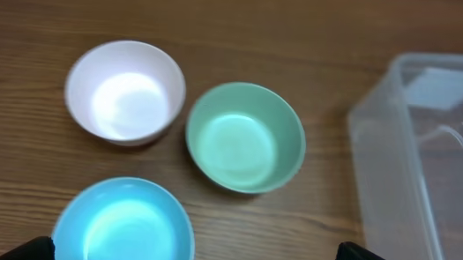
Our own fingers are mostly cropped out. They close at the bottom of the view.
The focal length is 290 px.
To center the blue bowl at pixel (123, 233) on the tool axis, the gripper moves 7.3 cm to the left and 13.0 cm down.
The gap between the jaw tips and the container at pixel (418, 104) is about 36.9 cm.
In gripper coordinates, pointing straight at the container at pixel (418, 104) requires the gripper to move down.
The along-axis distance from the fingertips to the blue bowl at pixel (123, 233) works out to 15.2 cm.
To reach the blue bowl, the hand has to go left.
